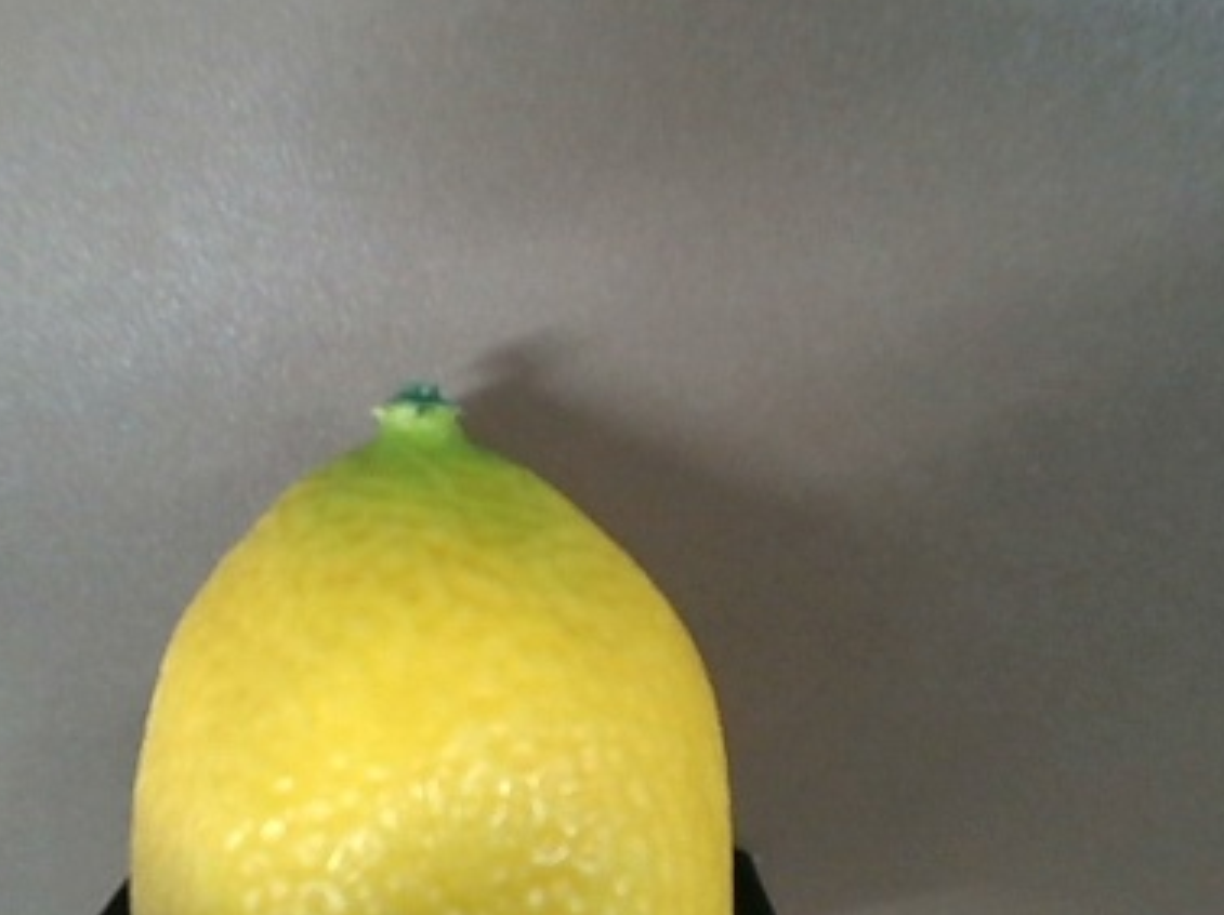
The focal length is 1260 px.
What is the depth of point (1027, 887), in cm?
16.4
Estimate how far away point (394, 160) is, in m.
0.148
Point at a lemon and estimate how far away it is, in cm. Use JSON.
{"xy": [430, 825], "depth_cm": 10.4}
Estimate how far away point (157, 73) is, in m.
0.148
